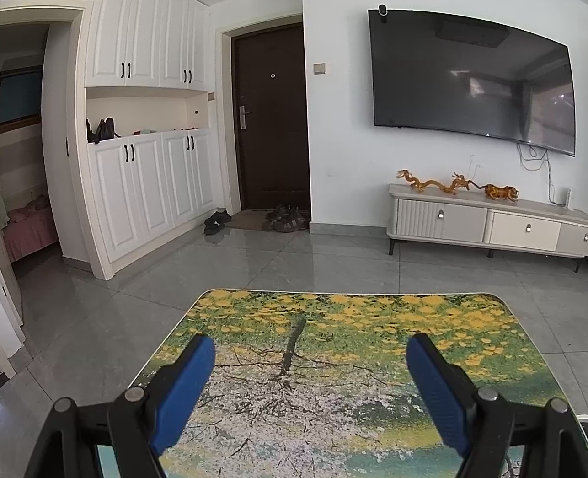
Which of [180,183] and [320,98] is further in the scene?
[180,183]

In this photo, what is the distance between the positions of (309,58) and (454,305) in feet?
6.49

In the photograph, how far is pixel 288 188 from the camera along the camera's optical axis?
279.7 cm

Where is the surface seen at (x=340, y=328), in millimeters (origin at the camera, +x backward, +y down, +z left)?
(-419, 139, -72)

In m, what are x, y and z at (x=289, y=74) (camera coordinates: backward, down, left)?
(-2.409, -1.603, 0.064)

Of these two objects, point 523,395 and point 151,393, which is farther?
point 523,395

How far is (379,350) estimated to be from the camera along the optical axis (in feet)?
1.18

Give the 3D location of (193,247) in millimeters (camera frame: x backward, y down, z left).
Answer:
(-2145, 57, 801)

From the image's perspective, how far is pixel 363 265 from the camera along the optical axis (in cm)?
163.8

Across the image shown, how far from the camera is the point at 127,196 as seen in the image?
5.841 ft

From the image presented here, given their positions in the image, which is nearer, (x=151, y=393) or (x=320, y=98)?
(x=151, y=393)

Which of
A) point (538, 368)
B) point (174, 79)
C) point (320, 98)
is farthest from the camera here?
point (174, 79)

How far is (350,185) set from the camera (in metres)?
1.97

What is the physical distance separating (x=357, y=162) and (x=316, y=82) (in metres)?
0.67

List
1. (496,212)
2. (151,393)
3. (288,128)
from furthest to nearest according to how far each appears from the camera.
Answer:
(288,128) → (496,212) → (151,393)

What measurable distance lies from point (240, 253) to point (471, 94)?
1933 mm

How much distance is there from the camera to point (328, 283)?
1.46m

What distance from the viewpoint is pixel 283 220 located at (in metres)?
2.27

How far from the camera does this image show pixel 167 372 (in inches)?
3.19

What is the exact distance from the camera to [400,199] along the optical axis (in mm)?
1584

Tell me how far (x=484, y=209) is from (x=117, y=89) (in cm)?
263.8

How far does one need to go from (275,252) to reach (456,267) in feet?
3.89

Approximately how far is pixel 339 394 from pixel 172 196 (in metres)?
2.30
